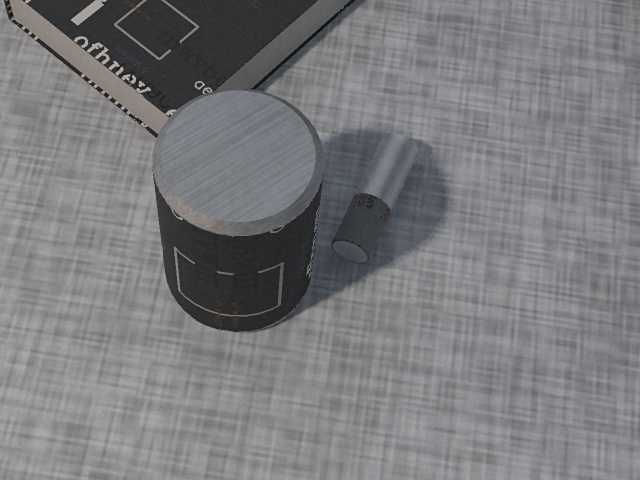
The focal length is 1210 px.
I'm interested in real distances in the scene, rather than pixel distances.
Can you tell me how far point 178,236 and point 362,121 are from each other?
0.562 feet

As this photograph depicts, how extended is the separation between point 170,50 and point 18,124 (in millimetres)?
92

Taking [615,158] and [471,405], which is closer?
[471,405]

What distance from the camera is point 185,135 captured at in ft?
1.707

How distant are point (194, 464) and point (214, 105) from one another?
6.63 inches

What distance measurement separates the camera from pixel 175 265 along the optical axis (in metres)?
0.558

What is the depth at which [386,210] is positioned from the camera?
0.617 metres

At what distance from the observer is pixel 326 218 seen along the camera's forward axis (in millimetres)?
631

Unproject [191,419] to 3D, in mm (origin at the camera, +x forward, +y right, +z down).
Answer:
(576, -61, 85)

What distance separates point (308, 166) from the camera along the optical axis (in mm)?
517

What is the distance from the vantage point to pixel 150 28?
0.641 metres

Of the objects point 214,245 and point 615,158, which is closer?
point 214,245

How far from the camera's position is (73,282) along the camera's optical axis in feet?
1.987

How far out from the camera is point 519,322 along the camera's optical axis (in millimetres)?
610

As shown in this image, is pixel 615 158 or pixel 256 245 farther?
pixel 615 158

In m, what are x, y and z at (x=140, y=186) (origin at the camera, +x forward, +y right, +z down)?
(0.634, -0.094, -0.028)

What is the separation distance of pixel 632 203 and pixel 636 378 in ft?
0.329
